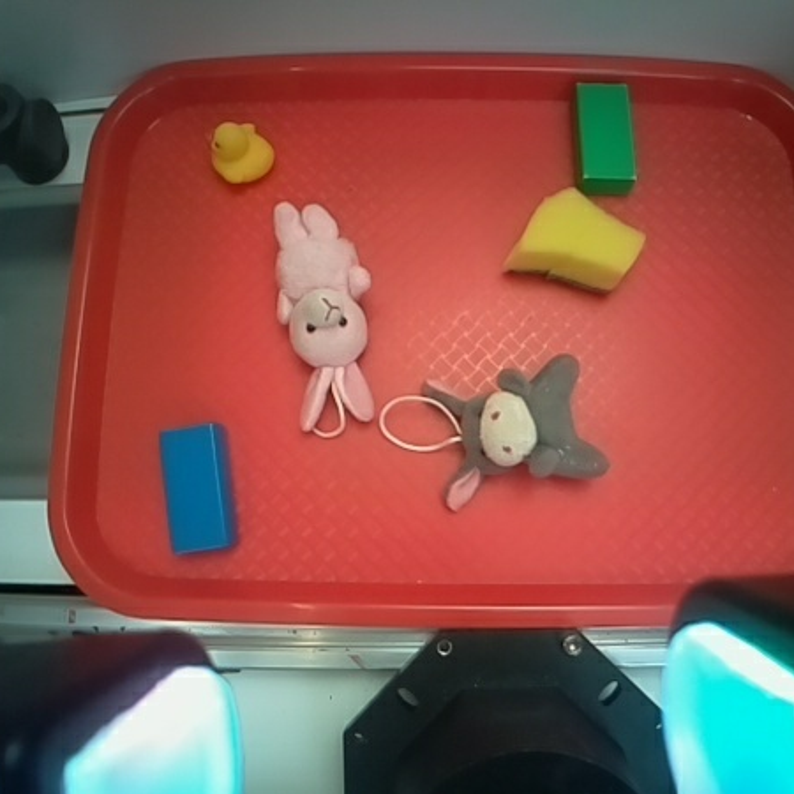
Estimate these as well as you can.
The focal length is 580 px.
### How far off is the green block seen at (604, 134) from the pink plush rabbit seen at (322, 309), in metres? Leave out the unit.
0.182

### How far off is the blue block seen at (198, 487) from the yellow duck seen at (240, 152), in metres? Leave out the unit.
0.182

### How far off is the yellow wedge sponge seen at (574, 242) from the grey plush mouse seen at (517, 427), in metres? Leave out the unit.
0.101

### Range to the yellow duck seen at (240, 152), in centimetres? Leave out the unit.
30.9

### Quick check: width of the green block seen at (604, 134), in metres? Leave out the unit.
0.032

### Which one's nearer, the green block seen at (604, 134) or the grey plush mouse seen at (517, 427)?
grey plush mouse

